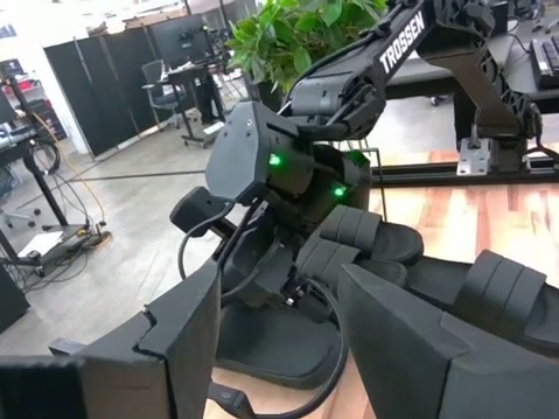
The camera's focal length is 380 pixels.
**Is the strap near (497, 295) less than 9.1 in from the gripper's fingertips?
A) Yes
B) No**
B)

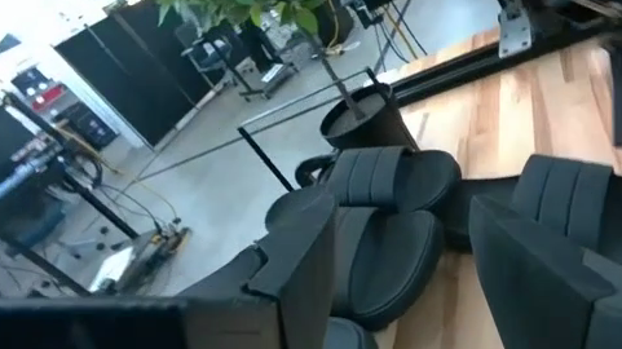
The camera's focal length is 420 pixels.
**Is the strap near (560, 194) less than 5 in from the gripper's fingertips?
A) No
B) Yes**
A)

